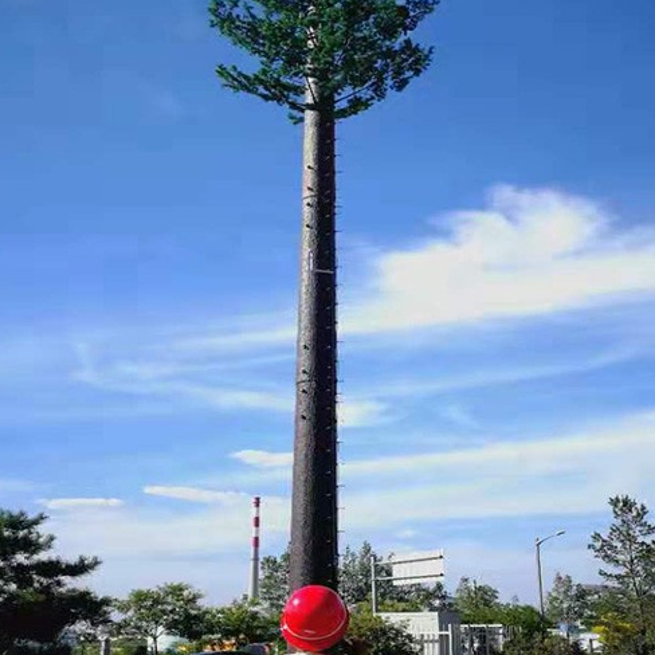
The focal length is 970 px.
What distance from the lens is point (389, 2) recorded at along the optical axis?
624 inches

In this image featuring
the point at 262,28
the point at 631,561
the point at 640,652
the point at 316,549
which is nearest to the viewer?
the point at 316,549

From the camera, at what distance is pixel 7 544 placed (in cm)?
2234

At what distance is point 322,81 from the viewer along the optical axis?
1569cm

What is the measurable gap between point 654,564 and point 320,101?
63.2 metres

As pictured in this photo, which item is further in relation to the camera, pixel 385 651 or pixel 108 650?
pixel 108 650

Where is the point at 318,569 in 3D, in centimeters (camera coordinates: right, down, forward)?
(-12, 329, 1343)

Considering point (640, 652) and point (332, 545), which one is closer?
point (332, 545)

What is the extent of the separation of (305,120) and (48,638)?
1336cm

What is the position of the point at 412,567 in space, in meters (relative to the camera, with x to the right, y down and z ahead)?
(2.31, 6.45, 26.59)

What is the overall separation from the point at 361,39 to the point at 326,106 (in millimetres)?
1379

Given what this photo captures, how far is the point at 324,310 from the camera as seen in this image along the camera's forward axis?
1443 centimetres

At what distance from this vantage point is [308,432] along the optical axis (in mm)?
14053

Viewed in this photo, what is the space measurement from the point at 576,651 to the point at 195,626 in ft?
126

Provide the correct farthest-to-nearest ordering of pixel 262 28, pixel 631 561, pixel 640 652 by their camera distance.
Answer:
pixel 631 561, pixel 640 652, pixel 262 28

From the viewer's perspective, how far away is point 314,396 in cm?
1410

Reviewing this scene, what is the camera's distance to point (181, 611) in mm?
61306

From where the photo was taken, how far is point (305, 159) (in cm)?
1538

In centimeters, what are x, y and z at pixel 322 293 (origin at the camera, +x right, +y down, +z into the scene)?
(-7, -52, 1451)

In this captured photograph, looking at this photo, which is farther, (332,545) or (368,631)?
(368,631)

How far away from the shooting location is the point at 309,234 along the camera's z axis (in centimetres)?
1486

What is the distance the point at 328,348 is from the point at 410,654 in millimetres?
12854

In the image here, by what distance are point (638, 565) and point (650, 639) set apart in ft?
66.9
